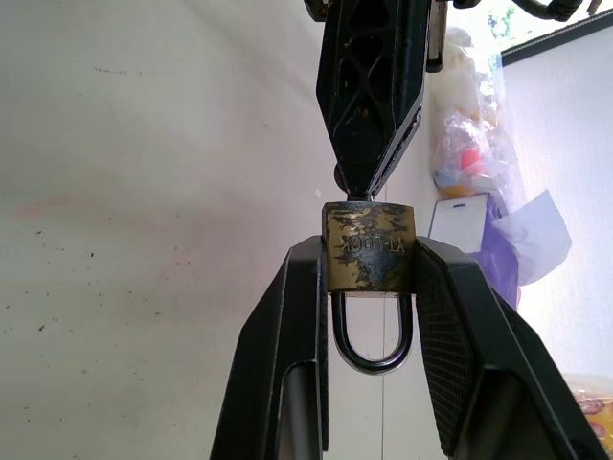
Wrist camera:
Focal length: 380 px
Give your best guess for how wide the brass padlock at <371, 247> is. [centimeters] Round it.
2 cm wide.
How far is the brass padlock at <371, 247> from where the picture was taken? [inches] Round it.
It's 4 in away.
